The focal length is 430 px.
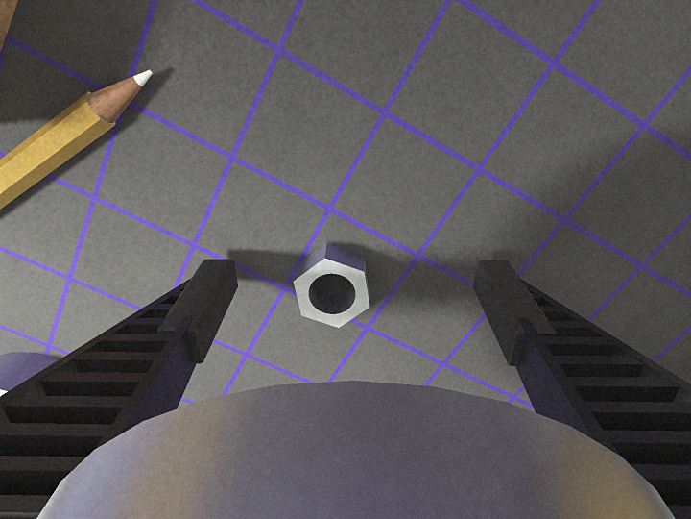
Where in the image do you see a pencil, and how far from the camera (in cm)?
(65, 135), 10.2 cm

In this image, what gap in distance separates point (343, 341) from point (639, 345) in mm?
93

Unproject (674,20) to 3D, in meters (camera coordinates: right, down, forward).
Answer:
(0.073, -0.053, 0.097)

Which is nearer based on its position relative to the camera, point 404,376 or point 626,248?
point 626,248

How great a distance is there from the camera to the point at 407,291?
129 millimetres

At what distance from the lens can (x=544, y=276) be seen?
126 mm

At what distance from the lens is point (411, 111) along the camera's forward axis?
106 mm

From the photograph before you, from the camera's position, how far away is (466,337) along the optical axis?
0.446 ft

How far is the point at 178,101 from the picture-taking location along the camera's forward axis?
0.349 ft

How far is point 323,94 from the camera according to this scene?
105 millimetres

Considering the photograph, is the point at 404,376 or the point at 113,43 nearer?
the point at 113,43

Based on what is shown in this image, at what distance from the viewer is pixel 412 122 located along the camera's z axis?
0.353 ft

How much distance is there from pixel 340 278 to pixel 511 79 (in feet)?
0.222

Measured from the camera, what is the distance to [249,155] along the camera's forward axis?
0.112 m

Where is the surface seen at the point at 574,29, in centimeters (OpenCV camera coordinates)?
(5.2, -5.2, 9.8)

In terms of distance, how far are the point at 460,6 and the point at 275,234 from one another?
0.234 ft

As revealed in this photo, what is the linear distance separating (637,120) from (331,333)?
0.327 feet

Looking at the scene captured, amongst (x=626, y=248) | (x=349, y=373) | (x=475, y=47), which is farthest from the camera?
(x=349, y=373)

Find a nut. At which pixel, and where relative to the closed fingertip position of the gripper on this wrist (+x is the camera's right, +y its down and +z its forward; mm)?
[326, 303], offset (-8, 9, 6)
